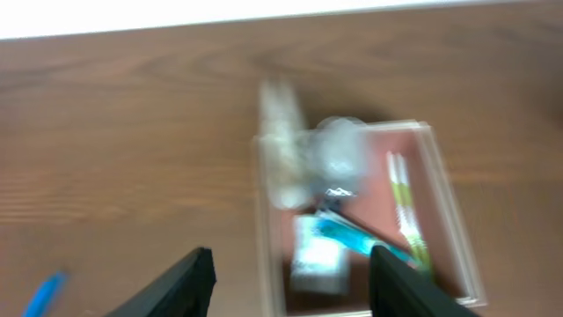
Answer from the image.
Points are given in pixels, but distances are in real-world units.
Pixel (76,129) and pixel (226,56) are 0.265 m apart.
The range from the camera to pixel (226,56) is 0.491 m.
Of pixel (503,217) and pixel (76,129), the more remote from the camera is pixel (76,129).
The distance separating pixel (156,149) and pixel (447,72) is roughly 0.480 m.
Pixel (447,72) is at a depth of 0.468 m.
